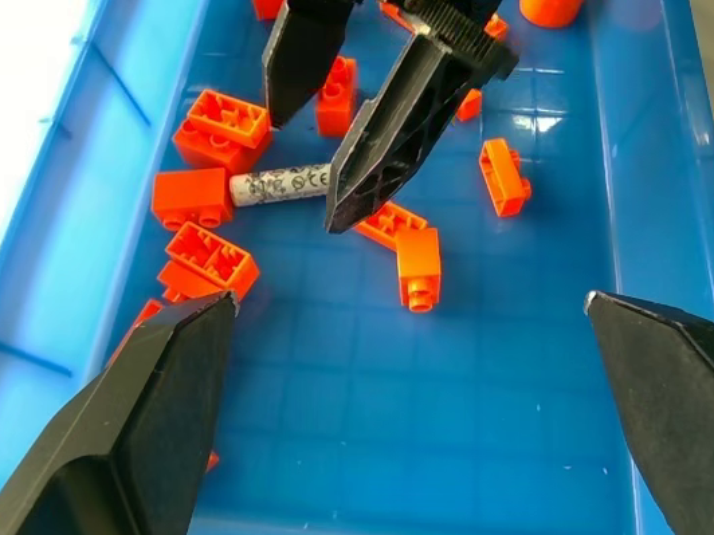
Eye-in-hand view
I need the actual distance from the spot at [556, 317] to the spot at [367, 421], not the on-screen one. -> 8.3 cm
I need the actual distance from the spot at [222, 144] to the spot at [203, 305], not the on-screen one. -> 15.0 cm
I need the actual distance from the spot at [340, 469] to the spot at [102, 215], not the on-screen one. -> 12.9 cm
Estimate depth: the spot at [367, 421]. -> 18.9 cm
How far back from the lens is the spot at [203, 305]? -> 8.6 cm
